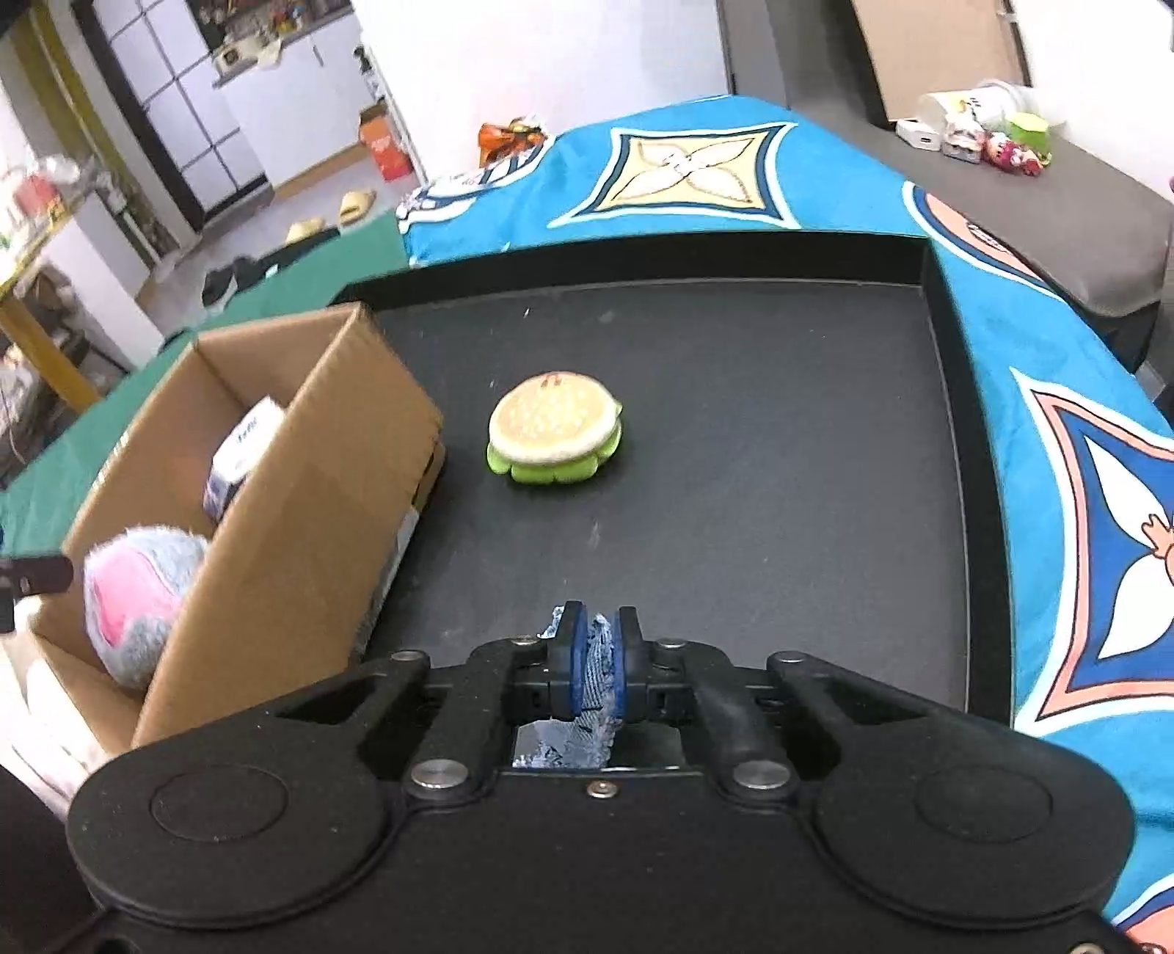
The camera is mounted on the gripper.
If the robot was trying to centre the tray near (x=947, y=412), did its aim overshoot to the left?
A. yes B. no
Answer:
A
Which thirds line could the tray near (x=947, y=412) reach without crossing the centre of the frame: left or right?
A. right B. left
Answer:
A
